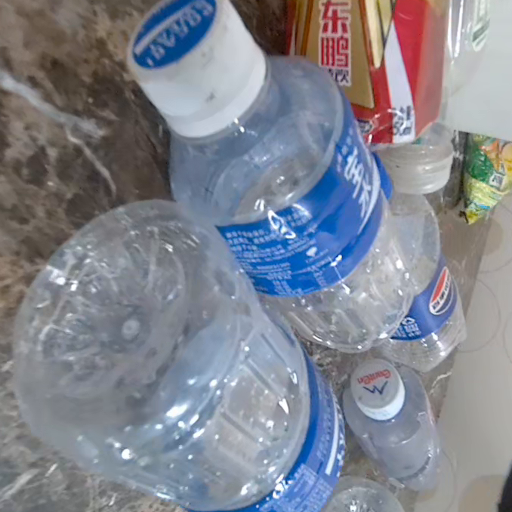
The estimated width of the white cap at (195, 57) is 2.9 centimeters.
